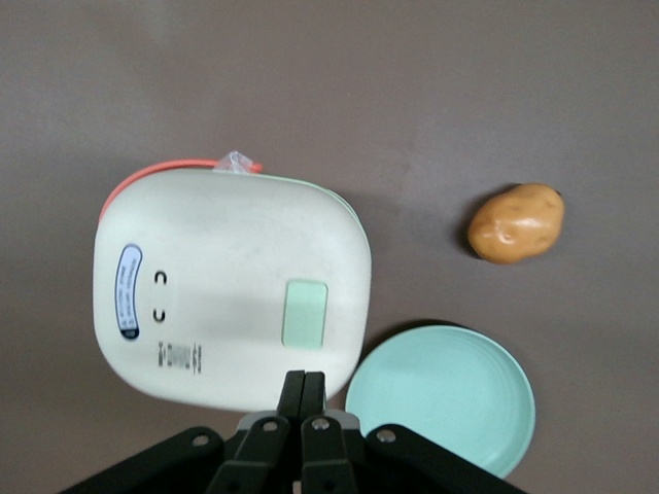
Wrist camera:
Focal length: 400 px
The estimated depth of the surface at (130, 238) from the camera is 25 centimeters.
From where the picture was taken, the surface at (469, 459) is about 44 centimeters away.
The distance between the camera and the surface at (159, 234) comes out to 25 centimeters.
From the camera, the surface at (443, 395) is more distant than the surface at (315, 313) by 19 centimeters.
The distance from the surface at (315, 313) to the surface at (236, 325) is 5 centimeters.
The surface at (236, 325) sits 25 centimeters from the camera.
